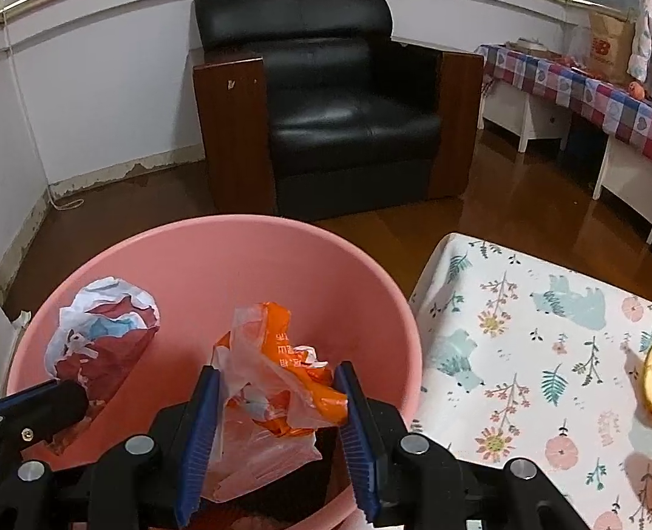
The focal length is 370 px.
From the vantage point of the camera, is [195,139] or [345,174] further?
[195,139]

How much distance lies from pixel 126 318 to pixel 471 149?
1277mm

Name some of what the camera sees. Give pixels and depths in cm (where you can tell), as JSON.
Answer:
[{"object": "checked cloth", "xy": [596, 95]}, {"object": "pink plastic basin", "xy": [213, 267], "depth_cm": 27.0}, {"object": "white floral cloth", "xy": [547, 363], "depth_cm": 20.2}, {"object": "black leather armchair", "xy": [335, 102], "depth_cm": 113.4}]

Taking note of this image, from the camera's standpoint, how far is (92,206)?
1.373 meters

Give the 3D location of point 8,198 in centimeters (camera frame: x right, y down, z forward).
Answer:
(-120.9, -27.6, 104.1)

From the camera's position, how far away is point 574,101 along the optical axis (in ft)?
4.304

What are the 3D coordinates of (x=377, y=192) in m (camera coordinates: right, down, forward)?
(0.169, -0.233, 1.198)

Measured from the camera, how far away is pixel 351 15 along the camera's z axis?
128.8 cm

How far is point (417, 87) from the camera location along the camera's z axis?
44.58 inches

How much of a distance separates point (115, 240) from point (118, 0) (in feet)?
3.299

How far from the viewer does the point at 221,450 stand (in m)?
0.112

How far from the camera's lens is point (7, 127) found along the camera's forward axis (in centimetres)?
102.9

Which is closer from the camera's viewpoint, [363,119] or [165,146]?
[363,119]

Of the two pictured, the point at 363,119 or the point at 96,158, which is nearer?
the point at 363,119

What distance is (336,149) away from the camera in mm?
1025

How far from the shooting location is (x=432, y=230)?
3.897 feet

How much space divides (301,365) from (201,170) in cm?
162.9

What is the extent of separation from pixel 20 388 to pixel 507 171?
184.4 centimetres
